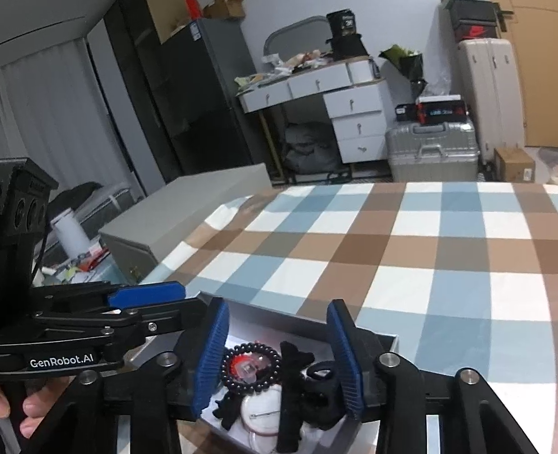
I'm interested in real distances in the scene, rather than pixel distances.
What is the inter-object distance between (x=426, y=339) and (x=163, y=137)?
280.2cm

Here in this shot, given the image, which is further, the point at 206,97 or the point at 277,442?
the point at 206,97

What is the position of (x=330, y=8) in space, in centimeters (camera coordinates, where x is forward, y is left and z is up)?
(151.3, -36.8, 156.6)

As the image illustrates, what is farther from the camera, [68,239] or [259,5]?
[259,5]

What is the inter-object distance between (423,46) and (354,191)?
1668mm

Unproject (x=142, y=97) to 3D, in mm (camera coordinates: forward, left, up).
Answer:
(2310, 1350, 1295)

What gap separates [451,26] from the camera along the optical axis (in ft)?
3.87

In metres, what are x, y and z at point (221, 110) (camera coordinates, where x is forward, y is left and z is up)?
(1.902, 0.427, 0.863)

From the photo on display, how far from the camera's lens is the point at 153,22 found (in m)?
1.75

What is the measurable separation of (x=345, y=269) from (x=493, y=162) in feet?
4.53

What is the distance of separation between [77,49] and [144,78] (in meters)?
1.42

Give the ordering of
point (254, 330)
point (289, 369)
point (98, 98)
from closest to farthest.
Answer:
point (289, 369)
point (254, 330)
point (98, 98)

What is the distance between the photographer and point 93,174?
106.85 inches

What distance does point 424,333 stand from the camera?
0.655 feet

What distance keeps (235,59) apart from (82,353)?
2242 millimetres

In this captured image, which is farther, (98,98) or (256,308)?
(98,98)

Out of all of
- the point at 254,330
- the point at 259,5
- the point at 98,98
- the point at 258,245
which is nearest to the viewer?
the point at 254,330

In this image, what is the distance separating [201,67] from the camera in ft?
5.77

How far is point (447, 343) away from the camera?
0.18 m

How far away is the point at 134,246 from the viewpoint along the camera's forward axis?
1.708 ft

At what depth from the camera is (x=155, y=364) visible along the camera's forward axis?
0.235 feet

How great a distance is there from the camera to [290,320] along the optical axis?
19.2 centimetres

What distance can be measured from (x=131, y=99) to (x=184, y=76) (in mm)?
947
